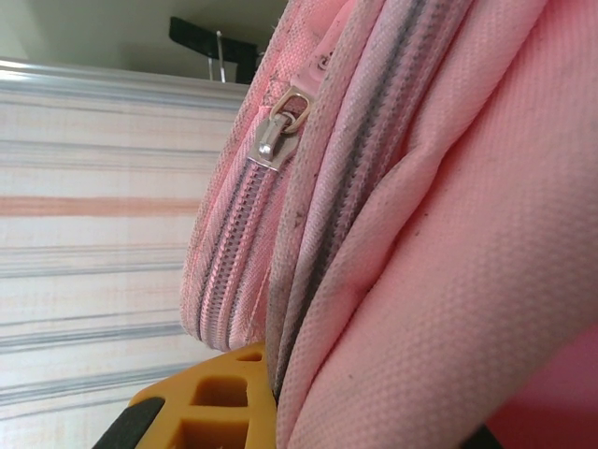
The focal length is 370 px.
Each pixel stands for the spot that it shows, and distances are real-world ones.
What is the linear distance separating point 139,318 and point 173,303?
60 millimetres

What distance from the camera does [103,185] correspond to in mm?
664

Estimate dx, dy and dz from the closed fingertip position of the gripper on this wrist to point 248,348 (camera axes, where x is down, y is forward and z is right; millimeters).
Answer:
(-8, -12, -13)

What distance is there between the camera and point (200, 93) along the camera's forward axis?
0.703 m

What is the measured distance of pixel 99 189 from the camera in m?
0.661

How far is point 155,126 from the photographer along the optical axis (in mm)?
722

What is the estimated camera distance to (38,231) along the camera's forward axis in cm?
61.2

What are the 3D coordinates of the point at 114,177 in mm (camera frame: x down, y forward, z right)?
(-86, 674, -346)

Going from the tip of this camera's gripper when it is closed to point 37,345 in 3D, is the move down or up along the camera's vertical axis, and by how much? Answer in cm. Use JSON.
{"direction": "down", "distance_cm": 15.8}

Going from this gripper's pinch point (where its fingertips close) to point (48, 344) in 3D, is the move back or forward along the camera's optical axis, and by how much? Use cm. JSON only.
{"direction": "forward", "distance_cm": 48.4}

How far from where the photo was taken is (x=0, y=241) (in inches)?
23.25

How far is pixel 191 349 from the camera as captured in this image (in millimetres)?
644

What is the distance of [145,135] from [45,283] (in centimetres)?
31.8

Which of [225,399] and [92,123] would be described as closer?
[225,399]

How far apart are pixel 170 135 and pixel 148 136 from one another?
0.042m

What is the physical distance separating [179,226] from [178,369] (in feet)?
0.840

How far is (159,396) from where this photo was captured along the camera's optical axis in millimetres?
63

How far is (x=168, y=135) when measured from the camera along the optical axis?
0.726 metres

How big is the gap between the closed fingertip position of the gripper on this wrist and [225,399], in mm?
28

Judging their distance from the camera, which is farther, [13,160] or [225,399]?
[13,160]

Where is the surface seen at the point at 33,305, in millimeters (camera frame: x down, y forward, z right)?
(132, 584, -433)

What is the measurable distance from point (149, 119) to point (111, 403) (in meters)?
0.517

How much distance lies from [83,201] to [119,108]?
0.649 feet

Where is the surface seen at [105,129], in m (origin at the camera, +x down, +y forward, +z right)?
(-0.178, 0.688, -0.372)
